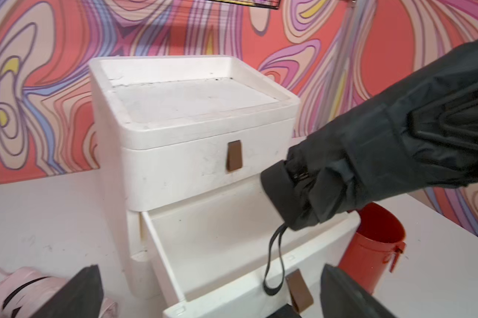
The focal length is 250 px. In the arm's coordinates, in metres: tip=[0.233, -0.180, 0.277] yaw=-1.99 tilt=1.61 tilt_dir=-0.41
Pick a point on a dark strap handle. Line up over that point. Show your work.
Dark strap handle: pixel (270, 290)
Spot straight below the gripper: below the picture
Offset right in the picture ≈ 0.070 m
Offset up in the picture ≈ 0.095 m
Picture right, in the arm's axes = (cos(yaw), sin(yaw)) = (cos(-1.99), sin(-1.99)) = (-0.407, -0.913)
Picture up, in the arm's axes = (-sin(yaw), cos(yaw)) = (0.913, -0.407)
Move = offset right * picture right + offset up * picture up = 0.070 * (-0.407, -0.913) + 0.095 * (0.913, -0.407) = (0.058, -0.103) m
New position = tip + move = (0.233, -0.180) + (0.058, -0.103) = (0.291, -0.283) m
Distance to move = sqrt(0.058^2 + (-0.103)^2) = 0.118 m
Lined up already (within 0.02 m)? 0.118 >= 0.02, so no
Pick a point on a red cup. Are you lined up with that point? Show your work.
Red cup: pixel (376, 245)
Spot straight below the gripper: below the picture
Offset right in the picture ≈ 0.243 m
Offset up in the picture ≈ 0.188 m
Picture right, in the arm's axes = (cos(yaw), sin(yaw)) = (cos(-1.99), sin(-1.99)) = (-0.407, -0.913)
Picture up, in the arm's axes = (-sin(yaw), cos(yaw)) = (0.913, -0.407)
Move = offset right * picture right + offset up * picture up = 0.243 * (-0.407, -0.913) + 0.188 * (0.913, -0.407) = (0.073, -0.298) m
New position = tip + move = (0.233, -0.180) + (0.073, -0.298) = (0.306, -0.478) m
Distance to move = sqrt(0.073^2 + (-0.298)^2) = 0.307 m
Lined up (within 0.02 m)? 0.307 >= 0.02, so no
